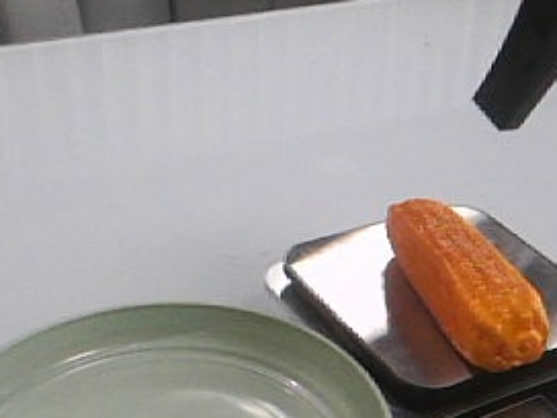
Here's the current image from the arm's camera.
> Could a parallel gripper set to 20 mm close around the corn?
No.
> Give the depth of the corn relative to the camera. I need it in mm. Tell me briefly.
Its depth is about 461 mm.
